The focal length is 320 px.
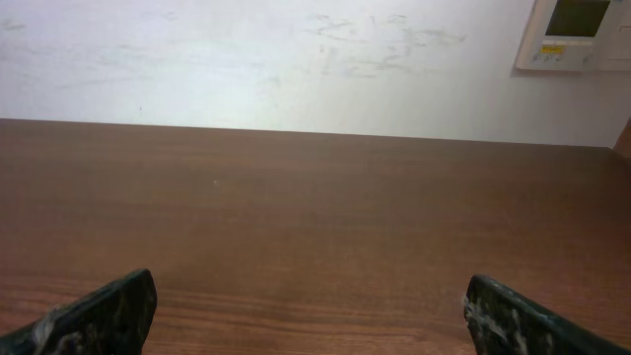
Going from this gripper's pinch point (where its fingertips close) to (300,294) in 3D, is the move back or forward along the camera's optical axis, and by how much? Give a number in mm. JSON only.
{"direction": "forward", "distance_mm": 203}

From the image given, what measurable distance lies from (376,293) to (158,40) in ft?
1.762

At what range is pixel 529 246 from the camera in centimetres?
36.7

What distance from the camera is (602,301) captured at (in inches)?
11.91

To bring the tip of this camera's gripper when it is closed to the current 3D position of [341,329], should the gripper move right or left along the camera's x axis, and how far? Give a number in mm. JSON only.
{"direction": "right", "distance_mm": 24}

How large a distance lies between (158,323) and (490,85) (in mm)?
612

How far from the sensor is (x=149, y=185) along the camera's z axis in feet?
1.462

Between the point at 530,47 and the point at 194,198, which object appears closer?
the point at 194,198

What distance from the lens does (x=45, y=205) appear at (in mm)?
397

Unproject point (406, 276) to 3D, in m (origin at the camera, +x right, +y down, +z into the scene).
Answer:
(0.094, 0.101, 0.321)

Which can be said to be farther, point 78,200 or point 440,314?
point 78,200

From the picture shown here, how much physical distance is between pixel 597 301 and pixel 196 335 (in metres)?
0.369

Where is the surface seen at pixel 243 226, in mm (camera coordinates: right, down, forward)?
(-83, 59, 379)

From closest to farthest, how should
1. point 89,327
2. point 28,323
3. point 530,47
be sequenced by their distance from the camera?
point 89,327, point 28,323, point 530,47

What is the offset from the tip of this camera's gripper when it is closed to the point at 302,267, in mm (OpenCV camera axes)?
(-11, 59, 232)

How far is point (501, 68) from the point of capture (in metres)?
0.554

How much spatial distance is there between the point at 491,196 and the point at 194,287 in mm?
403

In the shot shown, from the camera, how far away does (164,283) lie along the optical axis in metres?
0.302

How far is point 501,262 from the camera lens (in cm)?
34.1

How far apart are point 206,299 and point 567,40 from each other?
651mm

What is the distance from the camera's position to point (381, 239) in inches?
14.46

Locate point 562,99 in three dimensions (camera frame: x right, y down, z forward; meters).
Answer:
(0.454, -0.140, 0.576)

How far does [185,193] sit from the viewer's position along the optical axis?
0.432 m

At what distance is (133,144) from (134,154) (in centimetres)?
3.9

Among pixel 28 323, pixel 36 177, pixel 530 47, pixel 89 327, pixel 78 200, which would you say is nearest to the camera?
pixel 89 327

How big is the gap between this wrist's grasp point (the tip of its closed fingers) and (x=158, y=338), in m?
0.224

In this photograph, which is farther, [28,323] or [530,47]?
[530,47]
